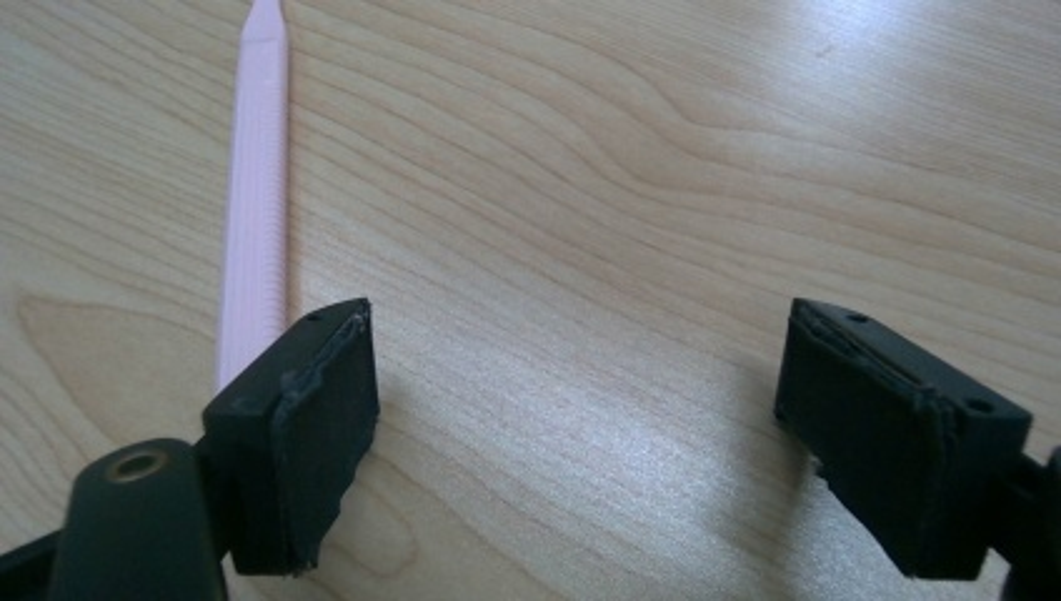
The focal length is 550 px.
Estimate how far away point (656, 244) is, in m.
0.12
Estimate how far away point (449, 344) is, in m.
0.11
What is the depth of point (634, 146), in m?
0.14
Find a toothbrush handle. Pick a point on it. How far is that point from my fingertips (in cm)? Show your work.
Where the fingertips would meet: at (572, 331), depth ≈ 11.2 cm
Toothbrush handle: at (256, 189), depth ≈ 13.0 cm
Forward = object depth - fingertip depth = 13.0 - 11.2 = 1.8 cm
Right of the fingertips ≈ -7.4 cm
Down from the fingertips ≈ -3.3 cm
Distance = √(forward² + right² + down²) = √(1.8² + (-7.4)² + (-3.3)²) = 8.3 cm
